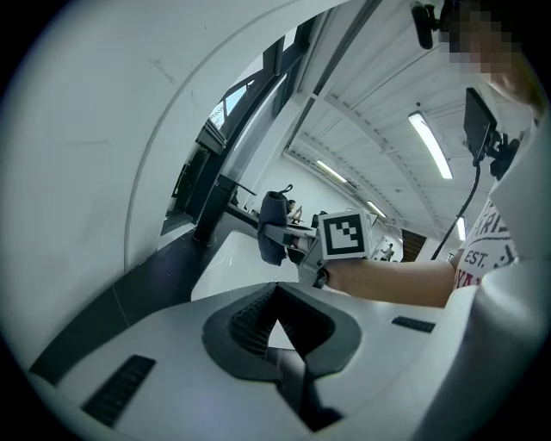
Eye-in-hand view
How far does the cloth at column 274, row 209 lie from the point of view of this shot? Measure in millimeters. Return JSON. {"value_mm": 253}
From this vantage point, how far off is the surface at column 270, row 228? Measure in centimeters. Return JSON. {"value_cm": 25}
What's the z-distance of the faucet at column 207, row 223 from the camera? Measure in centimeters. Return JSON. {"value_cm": 30}
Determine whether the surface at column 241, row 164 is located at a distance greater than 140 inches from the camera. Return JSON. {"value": false}
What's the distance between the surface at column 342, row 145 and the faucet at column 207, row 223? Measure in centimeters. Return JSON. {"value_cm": 372}
